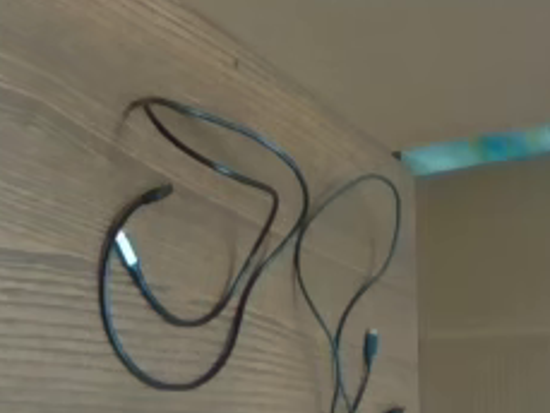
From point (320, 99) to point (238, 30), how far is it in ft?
0.556

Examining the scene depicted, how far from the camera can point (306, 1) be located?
720 mm

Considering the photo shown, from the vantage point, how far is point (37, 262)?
0.505 meters

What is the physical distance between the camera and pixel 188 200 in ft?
2.182

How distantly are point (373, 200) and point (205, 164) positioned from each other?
33.9 centimetres

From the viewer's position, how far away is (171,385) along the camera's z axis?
0.606m

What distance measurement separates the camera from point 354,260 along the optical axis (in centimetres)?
91.7

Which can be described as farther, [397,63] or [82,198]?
[397,63]

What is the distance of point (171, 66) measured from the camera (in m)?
0.676

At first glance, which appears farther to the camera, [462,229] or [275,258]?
[462,229]

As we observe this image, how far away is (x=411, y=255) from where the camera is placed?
1.054m

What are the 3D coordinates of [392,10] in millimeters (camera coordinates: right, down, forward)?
(96, -169, 746)

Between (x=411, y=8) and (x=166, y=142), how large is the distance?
0.251 metres

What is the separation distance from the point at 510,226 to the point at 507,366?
0.553ft

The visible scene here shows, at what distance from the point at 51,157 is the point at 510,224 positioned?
66.0cm

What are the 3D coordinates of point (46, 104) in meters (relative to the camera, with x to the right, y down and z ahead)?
(-0.160, -0.073, 0.538)

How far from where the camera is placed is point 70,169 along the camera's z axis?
1.802ft

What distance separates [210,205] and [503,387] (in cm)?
47.3

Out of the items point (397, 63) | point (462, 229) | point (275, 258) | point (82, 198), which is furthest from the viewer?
point (462, 229)

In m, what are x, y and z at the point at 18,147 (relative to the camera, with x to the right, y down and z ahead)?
(-0.171, -0.041, 0.509)

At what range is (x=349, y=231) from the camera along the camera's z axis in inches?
36.07

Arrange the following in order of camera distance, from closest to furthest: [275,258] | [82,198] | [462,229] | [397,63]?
[82,198], [275,258], [397,63], [462,229]

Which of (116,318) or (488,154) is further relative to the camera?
(488,154)
